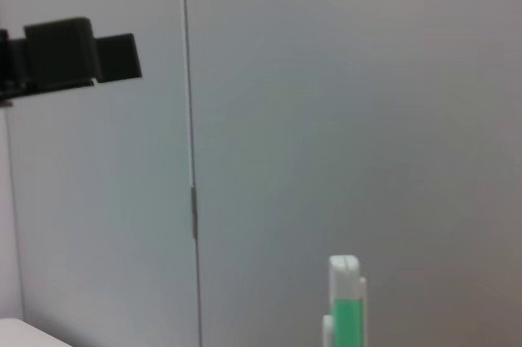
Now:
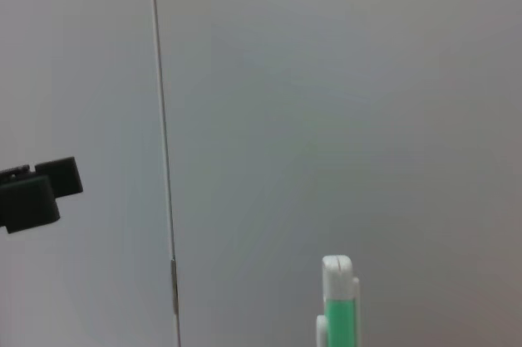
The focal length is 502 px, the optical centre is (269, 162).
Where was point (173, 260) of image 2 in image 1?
[193, 187]
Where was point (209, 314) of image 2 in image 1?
[226, 238]
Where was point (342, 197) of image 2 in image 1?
[365, 124]
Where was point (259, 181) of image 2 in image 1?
[282, 108]
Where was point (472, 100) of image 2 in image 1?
[508, 23]
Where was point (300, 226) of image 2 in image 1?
[321, 153]
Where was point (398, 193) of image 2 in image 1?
[424, 119]
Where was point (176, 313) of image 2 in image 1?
[195, 238]
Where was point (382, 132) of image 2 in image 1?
[412, 57]
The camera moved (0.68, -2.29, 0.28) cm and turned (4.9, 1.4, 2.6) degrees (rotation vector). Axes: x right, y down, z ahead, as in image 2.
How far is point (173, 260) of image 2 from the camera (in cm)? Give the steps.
Same point in image 1: (193, 187)
Lens distortion: small
With the camera's turn undone = (193, 187) rotated by (-4.9, -1.4, -2.6) degrees = (182, 234)
Shift in y = 234 - 260 = -26 px
Pixels from centre = 234 - 162 = 72 px
Depth = (focal length × move down - pixels from centre × move ahead) / shift = (502 × (-2.29) - 72 × 0.28) / (-26) = (-1149.58 - 20.16) / (-26) = -1169.74 / (-26) = 45.0 cm
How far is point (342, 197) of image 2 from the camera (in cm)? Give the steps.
Same point in image 1: (365, 124)
Lens distortion: small
With the camera's turn undone = (365, 124) rotated by (-4.9, -1.4, -2.6) degrees = (351, 163)
Shift in y = 163 - 197 = -34 px
Pixels from centre = 163 - 162 = 1 px
Depth = (focal length × move down - pixels from centre × move ahead) / shift = (502 × (-2.29) - 1 × 0.28) / (-34) = (-1149.58 - 0.28) / (-34) = -1149.86 / (-34) = 33.8 cm
